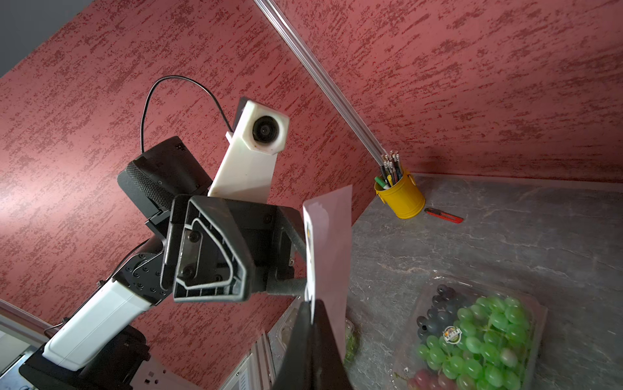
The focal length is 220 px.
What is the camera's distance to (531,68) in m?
0.34

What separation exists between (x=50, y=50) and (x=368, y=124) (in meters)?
0.88

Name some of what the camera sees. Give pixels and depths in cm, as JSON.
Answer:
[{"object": "red utility knife", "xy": [443, 215], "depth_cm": 55.6}]

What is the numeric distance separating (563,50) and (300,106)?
58.4 cm

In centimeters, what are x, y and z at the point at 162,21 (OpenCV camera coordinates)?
(-39.7, -43.0, 59.5)

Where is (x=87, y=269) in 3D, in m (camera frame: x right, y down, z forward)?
(-0.600, 0.200, 0.596)

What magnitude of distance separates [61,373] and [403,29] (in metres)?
0.74

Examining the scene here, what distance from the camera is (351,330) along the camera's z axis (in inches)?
18.63

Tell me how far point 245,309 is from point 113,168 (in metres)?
0.56

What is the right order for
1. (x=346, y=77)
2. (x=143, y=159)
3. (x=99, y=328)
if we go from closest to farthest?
(x=143, y=159)
(x=99, y=328)
(x=346, y=77)

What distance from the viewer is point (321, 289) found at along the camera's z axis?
0.337 feet

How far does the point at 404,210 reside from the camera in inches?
24.53

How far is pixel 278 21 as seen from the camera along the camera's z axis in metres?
0.67

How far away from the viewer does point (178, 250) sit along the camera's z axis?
15.9cm

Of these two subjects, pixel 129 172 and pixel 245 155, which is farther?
pixel 129 172

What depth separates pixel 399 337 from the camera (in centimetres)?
44.2

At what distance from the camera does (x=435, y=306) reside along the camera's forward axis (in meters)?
0.36

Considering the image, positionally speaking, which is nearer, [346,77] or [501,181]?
[501,181]
